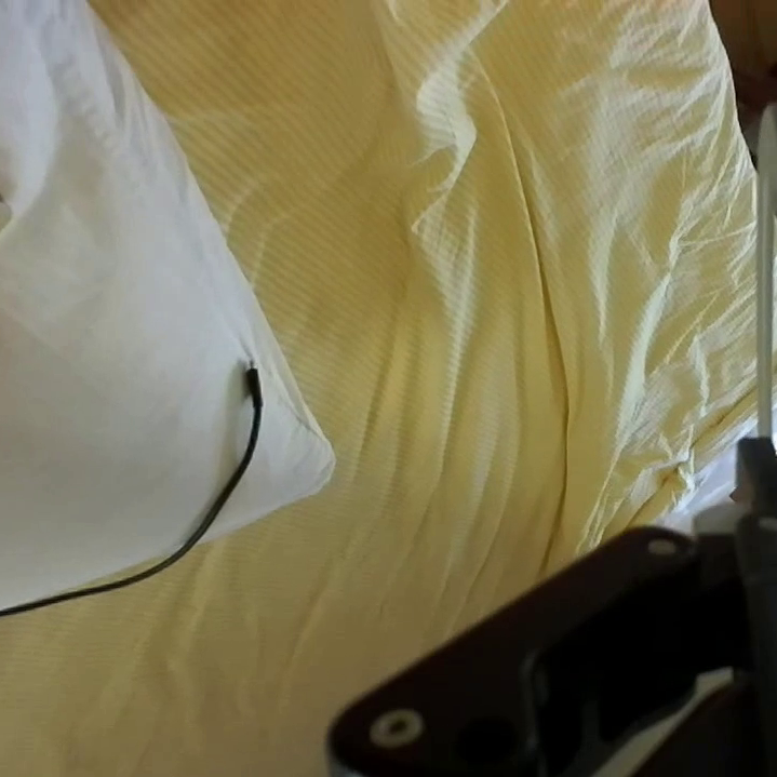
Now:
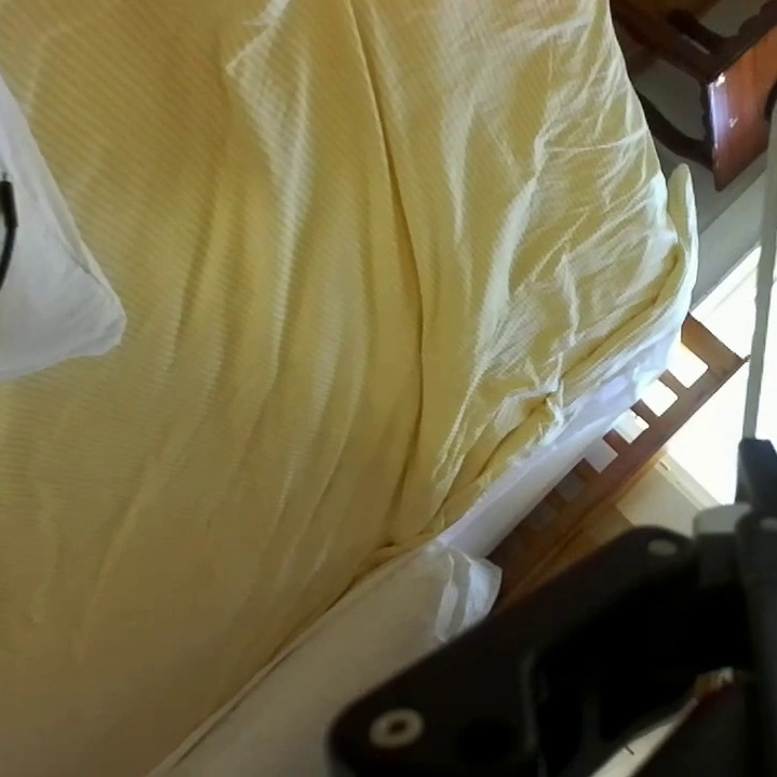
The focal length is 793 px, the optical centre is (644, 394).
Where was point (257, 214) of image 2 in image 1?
[430, 341]
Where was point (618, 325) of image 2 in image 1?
[746, 393]
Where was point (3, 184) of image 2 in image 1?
[251, 371]
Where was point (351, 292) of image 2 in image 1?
[507, 396]
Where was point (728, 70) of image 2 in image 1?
out of view
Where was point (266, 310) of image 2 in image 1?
[434, 421]
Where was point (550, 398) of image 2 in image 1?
[682, 467]
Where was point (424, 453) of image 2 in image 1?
[567, 531]
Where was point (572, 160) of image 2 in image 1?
[703, 250]
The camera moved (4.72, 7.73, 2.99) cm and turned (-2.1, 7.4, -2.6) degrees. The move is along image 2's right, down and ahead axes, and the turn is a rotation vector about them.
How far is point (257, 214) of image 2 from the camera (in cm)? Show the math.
Match in image 1: (430, 341)
Lens distortion: small
Corrected for the turn = (430, 341) rotated by (2.1, -7.4, 2.6) degrees = (318, 296)
Parallax in y = 296 − 214 = 82 px
Pixels from centre = 296 − 394 = -98 px
Depth = (focal length × move down − pixels from centre × move ahead) ÷ parallax = (793 × 7.73 − (-98) × 2.99) ÷ 82 = (6129.89 − (-293.02)) ÷ 82 = 6422.91 ÷ 82 = 78.3 cm
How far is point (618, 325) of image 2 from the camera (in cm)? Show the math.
Match in image 1: (746, 393)
Lens distortion: small
Corrected for the turn = (746, 393) rotated by (2.1, -7.4, 2.6) degrees = (644, 366)
Parallax in y = 366 − 325 = 41 px
Pixels from centre = 366 − 394 = -28 px
Depth = (focal length × move down − pixels from centre × move ahead) ÷ parallax = (793 × 7.73 − (-28) × 2.99) ÷ 41 = (6129.89 − (-83.72)) ÷ 41 = 6213.61 ÷ 41 = 151.6 cm
